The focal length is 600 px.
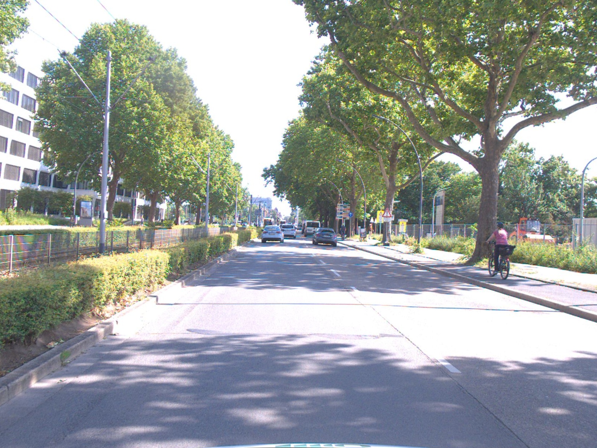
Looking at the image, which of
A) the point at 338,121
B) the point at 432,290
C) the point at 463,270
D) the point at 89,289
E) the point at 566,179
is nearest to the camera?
the point at 89,289

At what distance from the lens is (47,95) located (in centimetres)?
7138

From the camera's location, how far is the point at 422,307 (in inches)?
485

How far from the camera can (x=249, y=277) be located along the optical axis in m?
18.0

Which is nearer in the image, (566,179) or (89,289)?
(89,289)

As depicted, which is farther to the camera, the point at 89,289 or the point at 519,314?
the point at 519,314

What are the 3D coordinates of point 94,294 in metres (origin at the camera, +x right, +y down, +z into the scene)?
(-2.85, 0.94, 8.37)

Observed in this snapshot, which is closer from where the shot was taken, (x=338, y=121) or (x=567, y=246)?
(x=567, y=246)

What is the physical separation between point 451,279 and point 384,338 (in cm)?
1315

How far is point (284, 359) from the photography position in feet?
23.1

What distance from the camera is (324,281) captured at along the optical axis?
17144 millimetres

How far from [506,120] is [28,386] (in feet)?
93.6

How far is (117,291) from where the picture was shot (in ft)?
31.2

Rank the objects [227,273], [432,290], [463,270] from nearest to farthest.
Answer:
[432,290] < [227,273] < [463,270]

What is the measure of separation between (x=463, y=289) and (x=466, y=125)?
44.7 feet

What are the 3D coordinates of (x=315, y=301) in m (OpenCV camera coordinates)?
(0.35, 1.55, 12.64)

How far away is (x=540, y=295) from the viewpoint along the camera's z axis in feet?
49.7

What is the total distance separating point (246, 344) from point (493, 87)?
72.0 feet

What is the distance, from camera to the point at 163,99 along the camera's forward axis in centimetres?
7259

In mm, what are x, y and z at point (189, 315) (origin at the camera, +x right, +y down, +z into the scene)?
(-1902, 1519, 10466)

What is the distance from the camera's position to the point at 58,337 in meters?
7.31

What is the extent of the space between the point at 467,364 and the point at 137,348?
13.3 feet

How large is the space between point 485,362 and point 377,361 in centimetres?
136
